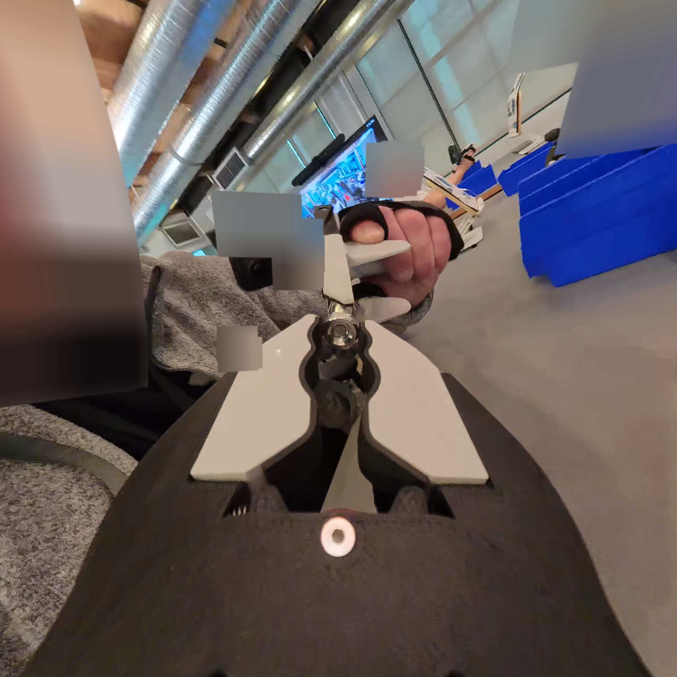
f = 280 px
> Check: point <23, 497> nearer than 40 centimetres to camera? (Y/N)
Y
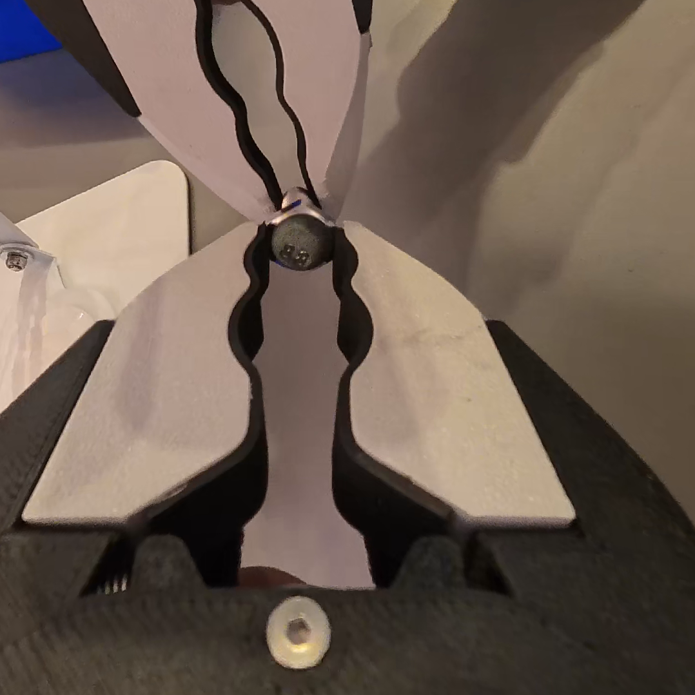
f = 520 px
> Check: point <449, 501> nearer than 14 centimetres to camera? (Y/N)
Y
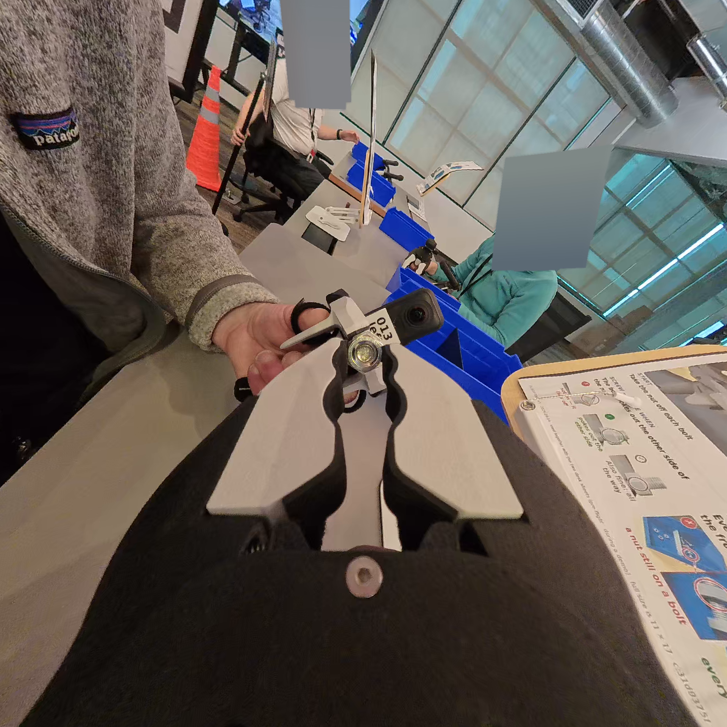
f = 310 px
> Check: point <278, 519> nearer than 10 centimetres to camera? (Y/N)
Y
